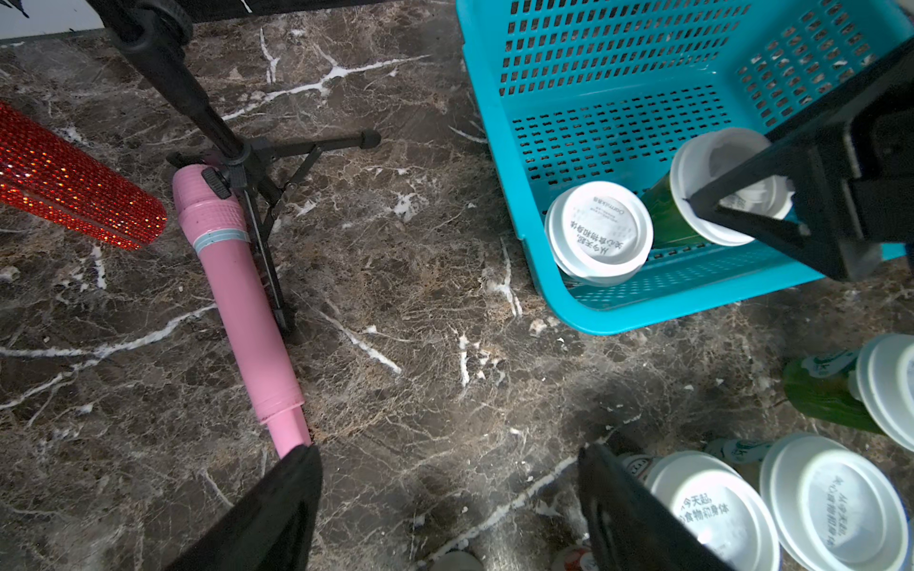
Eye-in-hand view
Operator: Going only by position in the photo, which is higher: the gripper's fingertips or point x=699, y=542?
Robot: the gripper's fingertips
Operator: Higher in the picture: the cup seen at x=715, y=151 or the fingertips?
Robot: the cup seen at x=715, y=151
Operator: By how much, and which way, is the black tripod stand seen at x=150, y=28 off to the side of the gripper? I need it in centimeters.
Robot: left by 13.7 cm
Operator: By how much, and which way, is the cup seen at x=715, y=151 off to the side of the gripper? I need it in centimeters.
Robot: right by 17.2 cm
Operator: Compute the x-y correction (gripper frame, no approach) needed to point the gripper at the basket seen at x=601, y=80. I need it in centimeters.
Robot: right by 16.0 cm and up by 10.9 cm
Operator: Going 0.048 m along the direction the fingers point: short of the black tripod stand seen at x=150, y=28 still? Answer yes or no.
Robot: yes
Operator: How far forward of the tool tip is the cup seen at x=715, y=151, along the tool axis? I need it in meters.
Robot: 0.155 m
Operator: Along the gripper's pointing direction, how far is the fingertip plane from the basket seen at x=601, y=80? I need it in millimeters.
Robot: 323 mm
